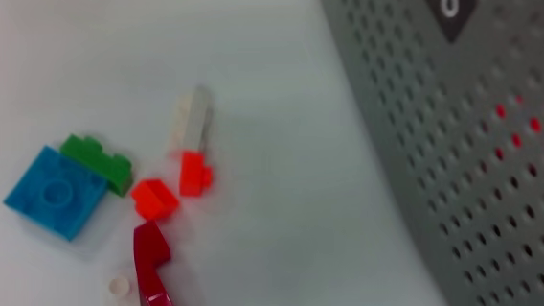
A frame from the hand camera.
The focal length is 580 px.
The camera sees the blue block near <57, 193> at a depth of 25 cm.
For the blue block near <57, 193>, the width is 3 cm.
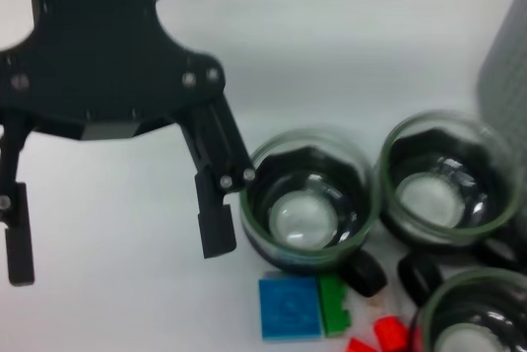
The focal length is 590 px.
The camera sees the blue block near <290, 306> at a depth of 33 cm.
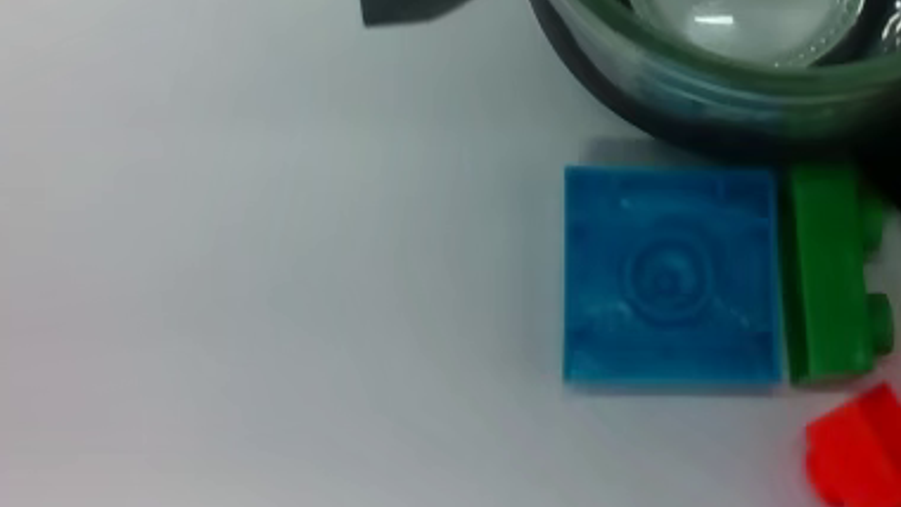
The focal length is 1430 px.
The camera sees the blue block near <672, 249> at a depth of 21 cm.
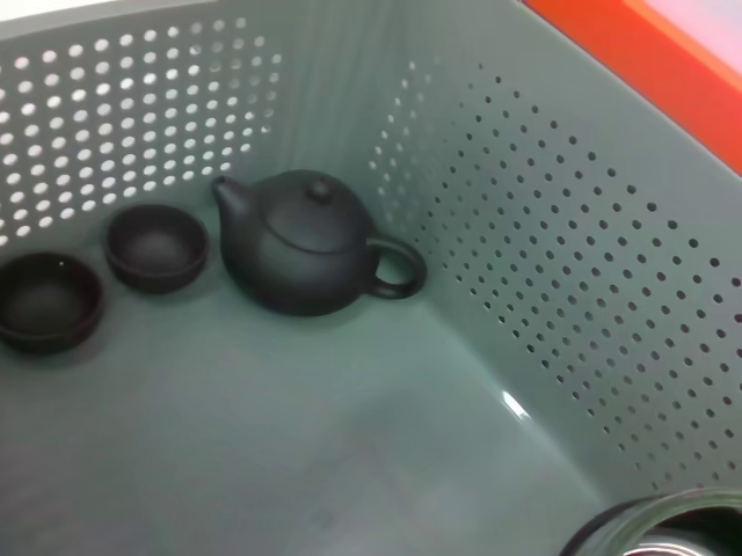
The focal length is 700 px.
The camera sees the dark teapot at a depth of 34 cm.
